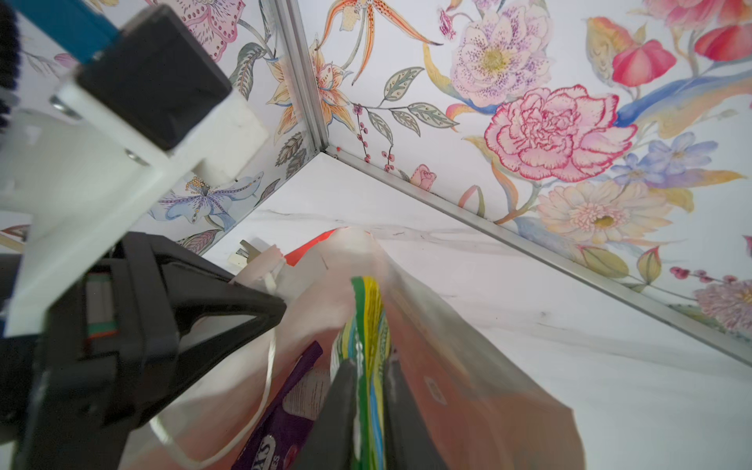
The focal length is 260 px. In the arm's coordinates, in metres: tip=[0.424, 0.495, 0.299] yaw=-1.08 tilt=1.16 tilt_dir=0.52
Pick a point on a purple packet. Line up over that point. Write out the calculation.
Purple packet: pixel (275, 443)
Where the gripper would land: (369, 375)
Offset right in the image ≈ -0.090 m
Offset up in the image ≈ -0.013 m
Image right, in the arm's axes = (cos(yaw), sin(yaw)) = (cos(-1.08), sin(-1.08)) = (0.471, -0.882)
Image up, in the arm's axes = (-sin(yaw), cos(yaw)) = (0.882, 0.471)
Move = offset right × image right + offset up × image up = -0.090 × (0.471, -0.882) + (-0.013) × (0.882, 0.471) = (-0.054, 0.073) m
New position = tip + move = (0.424, 0.495) + (-0.054, 0.073) = (0.370, 0.568) m
Length of the move = √((-0.054)² + 0.073²) = 0.091 m
Already lined up (within 0.02 m)? 0.091 ≥ 0.02, so no
